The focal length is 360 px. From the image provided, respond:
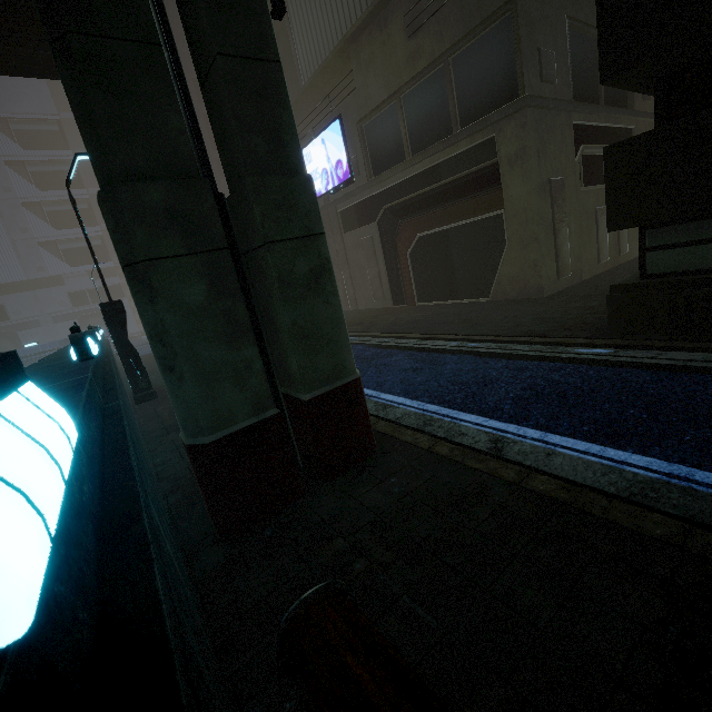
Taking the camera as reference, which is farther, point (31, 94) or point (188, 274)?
point (31, 94)

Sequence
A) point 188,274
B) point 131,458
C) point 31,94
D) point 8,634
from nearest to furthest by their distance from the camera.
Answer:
point 8,634 < point 131,458 < point 188,274 < point 31,94

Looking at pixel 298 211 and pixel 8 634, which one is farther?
pixel 298 211

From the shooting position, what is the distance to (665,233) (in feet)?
20.9

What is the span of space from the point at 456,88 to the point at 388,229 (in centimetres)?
618

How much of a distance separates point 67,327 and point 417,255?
66731 mm

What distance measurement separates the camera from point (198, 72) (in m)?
3.83

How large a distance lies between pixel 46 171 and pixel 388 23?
68.6 metres

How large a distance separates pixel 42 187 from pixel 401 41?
69.0 m

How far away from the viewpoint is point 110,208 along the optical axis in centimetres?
309

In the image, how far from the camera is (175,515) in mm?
4438

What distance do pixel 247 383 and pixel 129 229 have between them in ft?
5.70

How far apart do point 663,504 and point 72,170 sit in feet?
43.8

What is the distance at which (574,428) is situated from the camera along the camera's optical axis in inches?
171

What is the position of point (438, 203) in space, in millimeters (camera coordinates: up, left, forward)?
(6368, -3450, 14820)

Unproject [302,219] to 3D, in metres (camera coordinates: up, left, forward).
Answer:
(1.52, 0.60, 3.97)

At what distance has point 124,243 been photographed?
315 cm

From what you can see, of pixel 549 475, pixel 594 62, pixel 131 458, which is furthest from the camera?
pixel 594 62

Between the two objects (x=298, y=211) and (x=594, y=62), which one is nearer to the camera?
(x=298, y=211)

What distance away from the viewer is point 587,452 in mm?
3869

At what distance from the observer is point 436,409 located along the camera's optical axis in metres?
5.72

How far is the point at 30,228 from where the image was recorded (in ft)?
184

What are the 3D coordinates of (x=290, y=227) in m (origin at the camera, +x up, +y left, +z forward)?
(1.41, 0.71, 3.90)
